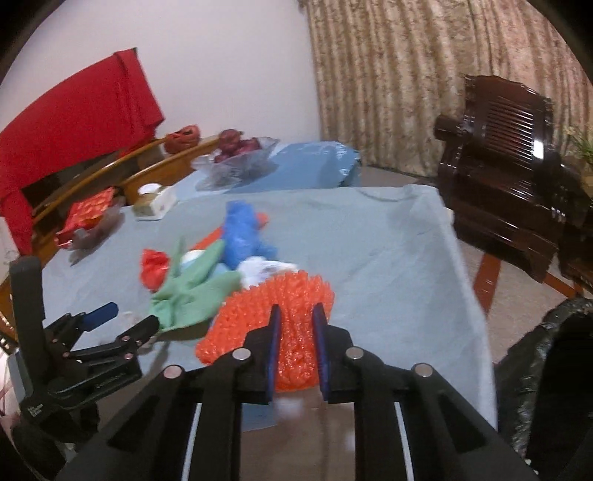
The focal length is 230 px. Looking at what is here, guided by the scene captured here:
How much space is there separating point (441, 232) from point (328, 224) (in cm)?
16.6

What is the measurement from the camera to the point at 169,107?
1.221 meters

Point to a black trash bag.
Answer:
(548, 388)

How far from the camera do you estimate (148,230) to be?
0.467 m

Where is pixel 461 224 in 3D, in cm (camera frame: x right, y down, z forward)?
(87.1, -14.6, 96.7)

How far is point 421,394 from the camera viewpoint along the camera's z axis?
0.169 feet

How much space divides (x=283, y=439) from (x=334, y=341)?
0.114 meters

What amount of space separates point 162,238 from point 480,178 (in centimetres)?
128.3

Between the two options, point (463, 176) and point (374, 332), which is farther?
point (463, 176)

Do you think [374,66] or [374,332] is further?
[374,66]

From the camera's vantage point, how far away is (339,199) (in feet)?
1.241

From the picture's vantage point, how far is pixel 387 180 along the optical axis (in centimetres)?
177.8

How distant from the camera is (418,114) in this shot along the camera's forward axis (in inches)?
58.37

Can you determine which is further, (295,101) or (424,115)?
(295,101)

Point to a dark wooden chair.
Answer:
(511, 177)

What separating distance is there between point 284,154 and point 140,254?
61.7cm

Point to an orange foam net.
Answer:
(298,333)

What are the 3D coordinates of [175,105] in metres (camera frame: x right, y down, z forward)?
(-0.891, -1.084, 1.241)

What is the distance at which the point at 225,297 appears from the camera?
0.678 feet

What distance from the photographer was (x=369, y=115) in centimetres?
181.3
